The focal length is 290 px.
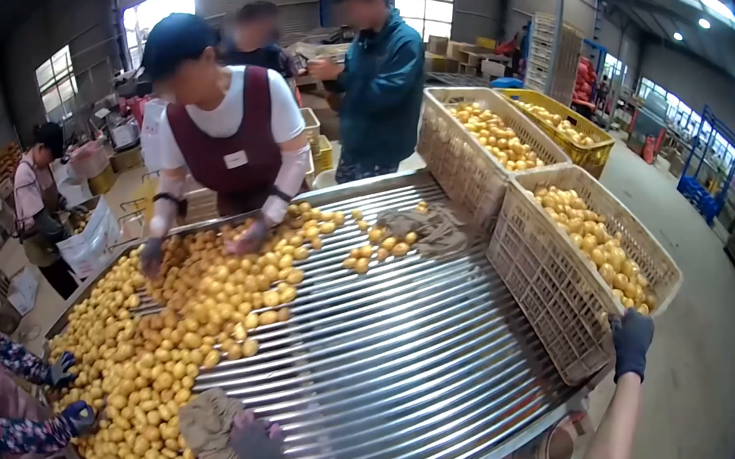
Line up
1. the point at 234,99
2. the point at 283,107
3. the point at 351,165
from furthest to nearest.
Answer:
the point at 351,165 → the point at 283,107 → the point at 234,99

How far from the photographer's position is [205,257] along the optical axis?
84.8 cm

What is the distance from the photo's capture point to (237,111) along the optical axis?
69.0 cm

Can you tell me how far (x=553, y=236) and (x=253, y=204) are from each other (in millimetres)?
904

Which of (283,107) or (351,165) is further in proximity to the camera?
(351,165)

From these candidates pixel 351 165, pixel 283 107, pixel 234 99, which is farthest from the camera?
pixel 351 165

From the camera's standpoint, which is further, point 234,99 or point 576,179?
point 576,179

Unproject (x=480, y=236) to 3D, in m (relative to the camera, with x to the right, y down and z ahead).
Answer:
(0.375, 0.021, 0.909)

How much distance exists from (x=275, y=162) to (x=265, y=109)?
0.572 feet

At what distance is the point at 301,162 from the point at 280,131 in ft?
0.403

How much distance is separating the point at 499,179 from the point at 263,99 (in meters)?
0.701

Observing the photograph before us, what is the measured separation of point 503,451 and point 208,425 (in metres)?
0.620

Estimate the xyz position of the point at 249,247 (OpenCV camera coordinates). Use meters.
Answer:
(-0.363, 0.054, 0.832)

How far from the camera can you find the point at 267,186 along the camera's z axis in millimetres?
885

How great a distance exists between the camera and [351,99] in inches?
45.67

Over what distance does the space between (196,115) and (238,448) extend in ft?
2.760

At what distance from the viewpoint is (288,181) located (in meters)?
0.842

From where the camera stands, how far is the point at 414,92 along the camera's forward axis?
1151 millimetres

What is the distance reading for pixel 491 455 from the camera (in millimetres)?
410

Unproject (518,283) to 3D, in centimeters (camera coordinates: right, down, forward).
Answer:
(43.2, 14.9, 73.0)

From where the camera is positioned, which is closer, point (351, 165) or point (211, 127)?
point (211, 127)

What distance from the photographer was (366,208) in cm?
105.4

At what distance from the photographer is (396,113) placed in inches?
49.46
